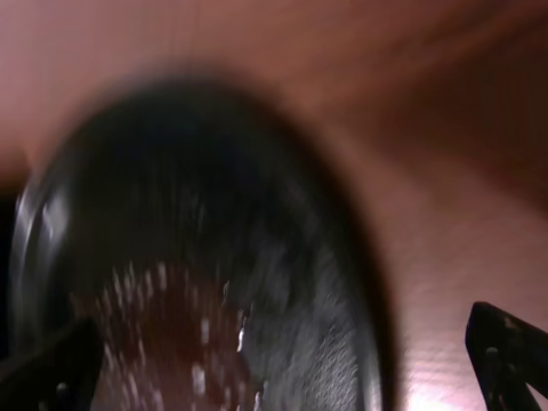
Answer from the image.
Measured from the camera, is pixel x=515, y=145 farther than the tray near x=196, y=228? Write 1 for yes and 0 for no.
0
What is the true 3D distance from the tray near x=196, y=228 to pixel x=515, y=145?
Taking depth into account, the tray near x=196, y=228 and pixel x=515, y=145 are 183 millimetres apart.
Pixel x=250, y=381 — depth?
From the viewpoint of this photo, pixel x=250, y=381 is 219 millimetres away.
Along the viewing direction, how far away is pixel x=153, y=81?
Pixel x=153, y=81 appears at a camera distance of 281 millimetres.
How far back from pixel x=449, y=50 is pixel x=169, y=246 along the optical axis?
From the viewpoint, pixel x=169, y=246 is farther than pixel x=449, y=50 by approximately 95 millimetres.
